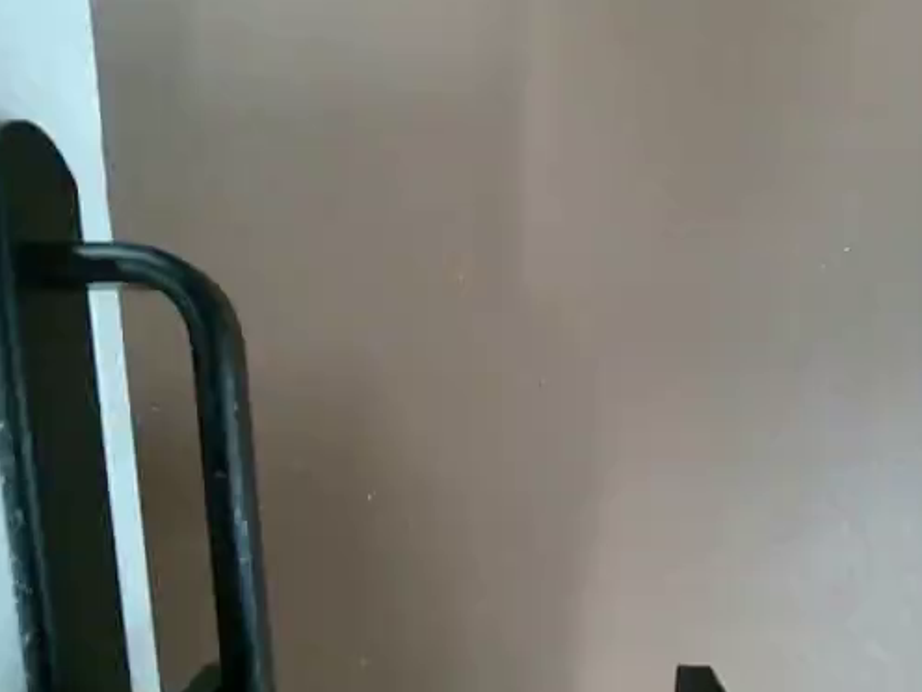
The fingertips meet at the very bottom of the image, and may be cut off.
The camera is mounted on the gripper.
Operator: What translation, sideways and vertical only, points the jaws at the black bar handle at (45, 263)? [inches]
Robot: 2.8 in to the left, 3.3 in up
